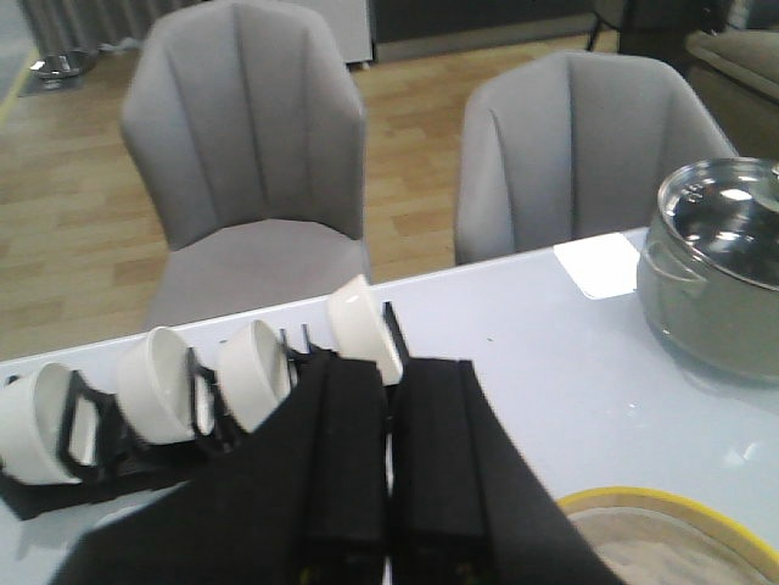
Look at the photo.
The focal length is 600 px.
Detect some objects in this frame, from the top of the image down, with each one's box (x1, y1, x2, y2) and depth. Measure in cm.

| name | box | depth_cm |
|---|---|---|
| gray chair | [122, 0, 369, 327] | 129.7 |
| gray chair | [455, 51, 736, 263] | 94.2 |
| stainless steel pot | [637, 158, 779, 380] | 61.1 |
| white paper | [554, 233, 639, 300] | 80.2 |
| white cup | [327, 274, 403, 385] | 55.9 |
| black cup rack | [0, 302, 409, 520] | 59.1 |
| white cup | [217, 321, 290, 433] | 54.6 |
| white cup | [116, 327, 194, 444] | 54.7 |
| white cup | [0, 363, 99, 485] | 53.0 |
| yellow rimmed plate | [557, 486, 779, 585] | 43.8 |

